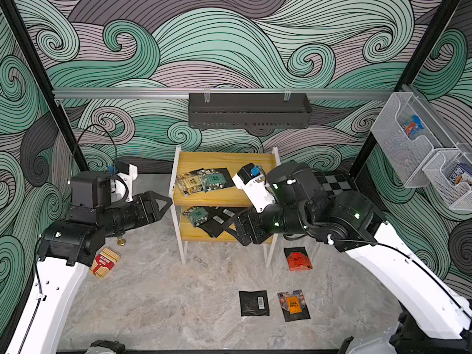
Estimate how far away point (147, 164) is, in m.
1.238
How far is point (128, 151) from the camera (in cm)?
117.3
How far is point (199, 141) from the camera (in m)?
1.164
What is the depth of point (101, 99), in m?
1.013
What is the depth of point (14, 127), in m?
0.816
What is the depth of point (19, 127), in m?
0.839
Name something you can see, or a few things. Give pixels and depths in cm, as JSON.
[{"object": "yellow oolong tea bag", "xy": [189, 182], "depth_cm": 74.3}, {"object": "black tea bag barcode top", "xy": [253, 303], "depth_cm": 86.9}, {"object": "green jasmine tea bag", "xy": [197, 215], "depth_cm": 88.7}]
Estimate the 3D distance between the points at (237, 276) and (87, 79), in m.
0.839
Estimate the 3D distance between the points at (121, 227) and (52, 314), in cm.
19.9
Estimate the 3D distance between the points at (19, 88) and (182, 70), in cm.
50.0
